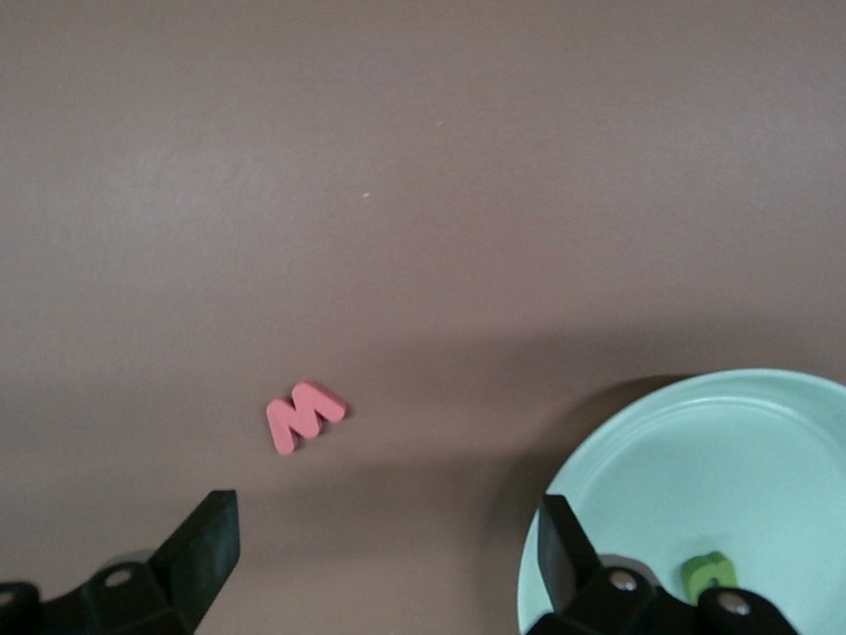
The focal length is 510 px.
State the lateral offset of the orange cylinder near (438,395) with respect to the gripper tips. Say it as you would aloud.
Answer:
orange cylinder not visible
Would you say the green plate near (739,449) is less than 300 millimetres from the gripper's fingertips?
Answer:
yes
